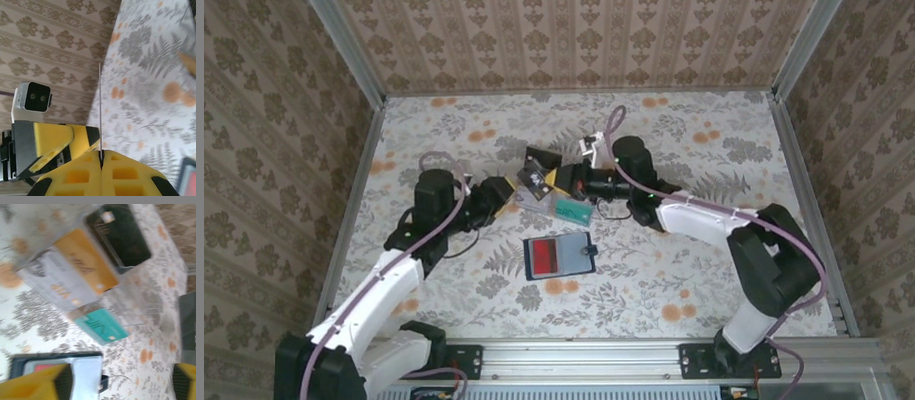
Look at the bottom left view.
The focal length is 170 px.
Along its own axes, the gripper should go toward the pale card near (50, 282) by 89 millimeters to the left and 9 millimeters up.
Along its own axes, the gripper should go toward the orange card near (87, 265) by 41 millimeters to the left and 29 millimeters up.
Along its own axes, the gripper should go toward the black card near (124, 234) by 4 millimeters to the right and 63 millimeters up.
The distance from the fingertips to the teal card near (102, 328) is 192 millimeters.
Along the tool axis, the black card near (124, 234) sits beyond the tool tip by 164 millimeters.
In this image, the depth of the orange card near (87, 265) is roughly 208 millimeters.
